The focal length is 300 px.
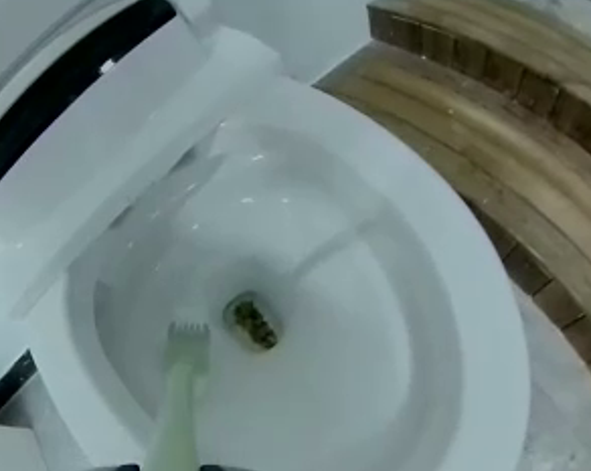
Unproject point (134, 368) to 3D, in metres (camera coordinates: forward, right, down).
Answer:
(0.276, -0.168, 0.143)

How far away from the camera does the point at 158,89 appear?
0.288m

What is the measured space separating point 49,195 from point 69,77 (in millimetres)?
117

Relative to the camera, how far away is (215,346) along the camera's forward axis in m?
0.417

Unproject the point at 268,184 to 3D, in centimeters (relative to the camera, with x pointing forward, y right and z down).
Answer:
(40.4, -3.3, -6.4)

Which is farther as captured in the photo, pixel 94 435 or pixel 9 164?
pixel 9 164

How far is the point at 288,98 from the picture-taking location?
331mm

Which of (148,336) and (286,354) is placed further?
(286,354)

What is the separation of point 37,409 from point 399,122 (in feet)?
3.878

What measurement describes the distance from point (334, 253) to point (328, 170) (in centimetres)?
10.0

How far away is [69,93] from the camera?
0.755ft

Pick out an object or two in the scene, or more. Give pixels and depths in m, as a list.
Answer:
- drain (251, 318): 0.488 m

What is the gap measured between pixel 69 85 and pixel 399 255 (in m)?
0.325

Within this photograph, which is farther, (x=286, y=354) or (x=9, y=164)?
(x=286, y=354)

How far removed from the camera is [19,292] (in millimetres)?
223

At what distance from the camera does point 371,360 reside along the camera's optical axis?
0.311m

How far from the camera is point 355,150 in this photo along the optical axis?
0.282 metres

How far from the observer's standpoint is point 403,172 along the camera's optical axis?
0.860ft
